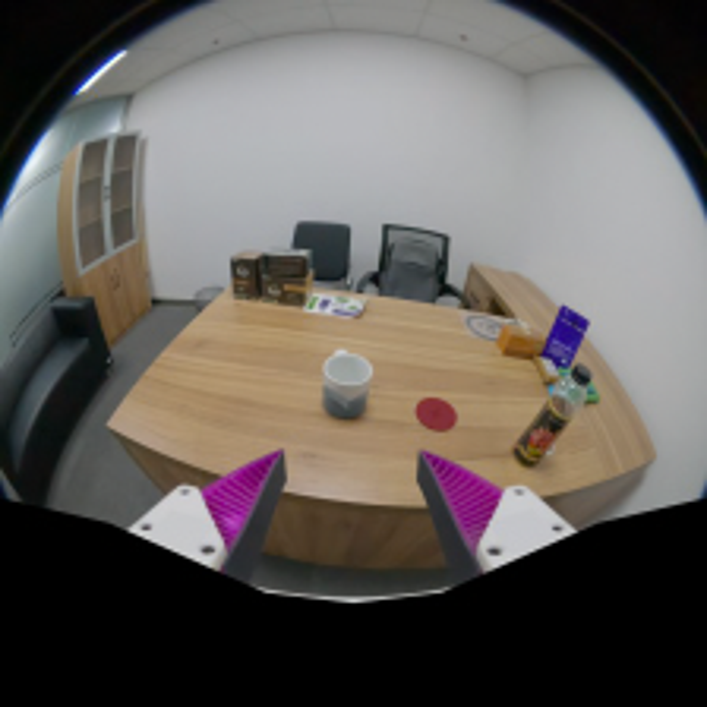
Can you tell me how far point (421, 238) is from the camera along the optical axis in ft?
5.143

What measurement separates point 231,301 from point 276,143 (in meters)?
1.506

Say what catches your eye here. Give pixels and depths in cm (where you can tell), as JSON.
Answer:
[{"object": "red coaster", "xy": [437, 411], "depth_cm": 55.1}, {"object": "white cup", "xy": [348, 383]}, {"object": "bottle", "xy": [544, 421], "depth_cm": 39.4}]

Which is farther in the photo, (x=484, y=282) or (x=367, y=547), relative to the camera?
(x=484, y=282)

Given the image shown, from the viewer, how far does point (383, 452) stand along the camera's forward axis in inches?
18.20

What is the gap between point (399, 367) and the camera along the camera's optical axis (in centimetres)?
66.5

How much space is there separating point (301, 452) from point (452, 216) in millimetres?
1949

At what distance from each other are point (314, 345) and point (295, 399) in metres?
0.195

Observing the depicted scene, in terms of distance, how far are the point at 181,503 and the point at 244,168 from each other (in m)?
2.251

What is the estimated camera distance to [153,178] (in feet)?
5.057

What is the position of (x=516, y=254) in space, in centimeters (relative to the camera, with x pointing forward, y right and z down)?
(176.7, 124.1, -75.6)

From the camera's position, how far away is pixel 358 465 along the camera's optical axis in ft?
1.434

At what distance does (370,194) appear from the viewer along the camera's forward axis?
1.736 meters

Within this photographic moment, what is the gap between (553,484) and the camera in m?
0.398

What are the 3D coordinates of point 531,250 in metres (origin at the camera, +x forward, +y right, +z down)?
(1.552, 1.246, -0.713)

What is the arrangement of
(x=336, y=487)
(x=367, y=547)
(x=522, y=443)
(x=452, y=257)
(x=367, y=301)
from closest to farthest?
(x=336, y=487)
(x=522, y=443)
(x=367, y=547)
(x=367, y=301)
(x=452, y=257)

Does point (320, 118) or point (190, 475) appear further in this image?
point (320, 118)

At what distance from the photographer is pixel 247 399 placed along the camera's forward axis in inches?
20.80
